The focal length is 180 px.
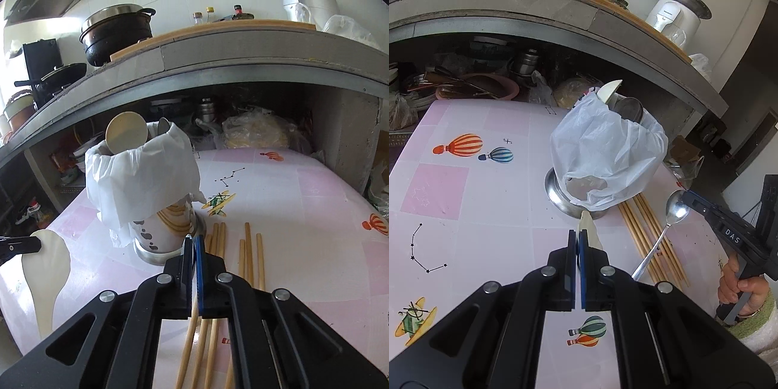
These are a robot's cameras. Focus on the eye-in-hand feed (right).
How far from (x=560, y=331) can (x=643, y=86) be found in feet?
2.577

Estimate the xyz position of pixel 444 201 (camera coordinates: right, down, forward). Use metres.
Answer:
(-0.193, 0.011, 0.202)

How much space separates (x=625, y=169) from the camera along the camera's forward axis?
7.41 inches

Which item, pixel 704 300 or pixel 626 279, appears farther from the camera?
pixel 704 300

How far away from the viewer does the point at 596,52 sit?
0.327 meters

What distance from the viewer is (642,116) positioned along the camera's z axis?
23.9 cm

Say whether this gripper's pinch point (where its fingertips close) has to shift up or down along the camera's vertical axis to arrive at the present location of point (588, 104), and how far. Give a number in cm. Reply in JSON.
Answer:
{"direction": "up", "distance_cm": 12.5}

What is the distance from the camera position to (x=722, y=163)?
3.407m

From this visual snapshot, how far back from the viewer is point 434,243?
0.164 meters

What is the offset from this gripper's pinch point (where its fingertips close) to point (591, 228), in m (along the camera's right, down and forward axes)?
(0.010, -0.007, 0.001)

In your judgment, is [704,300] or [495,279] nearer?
[495,279]

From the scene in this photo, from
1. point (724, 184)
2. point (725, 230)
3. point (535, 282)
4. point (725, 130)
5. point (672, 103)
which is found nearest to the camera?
point (535, 282)

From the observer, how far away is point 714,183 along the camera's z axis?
2.288 meters

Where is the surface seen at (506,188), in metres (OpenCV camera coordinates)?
(-0.117, -0.009, 0.263)

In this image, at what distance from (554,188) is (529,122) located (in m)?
0.192

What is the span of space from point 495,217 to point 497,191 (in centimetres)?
4.4

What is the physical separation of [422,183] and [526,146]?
0.203 metres

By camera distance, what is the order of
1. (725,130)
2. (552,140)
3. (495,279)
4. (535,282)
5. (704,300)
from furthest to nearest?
(725,130) > (704,300) > (552,140) > (495,279) > (535,282)

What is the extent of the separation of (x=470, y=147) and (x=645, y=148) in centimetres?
28.5

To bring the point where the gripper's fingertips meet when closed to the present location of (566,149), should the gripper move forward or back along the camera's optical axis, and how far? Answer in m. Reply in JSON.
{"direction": "forward", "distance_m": 0.078}

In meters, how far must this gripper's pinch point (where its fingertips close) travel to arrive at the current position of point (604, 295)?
0.063

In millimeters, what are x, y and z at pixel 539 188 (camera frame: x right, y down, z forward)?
(-70, -10, 289)

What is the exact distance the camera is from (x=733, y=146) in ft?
10.791

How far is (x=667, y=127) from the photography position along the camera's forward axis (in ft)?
1.966

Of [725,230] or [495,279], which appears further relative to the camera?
[495,279]

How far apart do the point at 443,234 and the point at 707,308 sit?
1.569 feet

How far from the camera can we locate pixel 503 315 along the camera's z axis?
0.061 metres
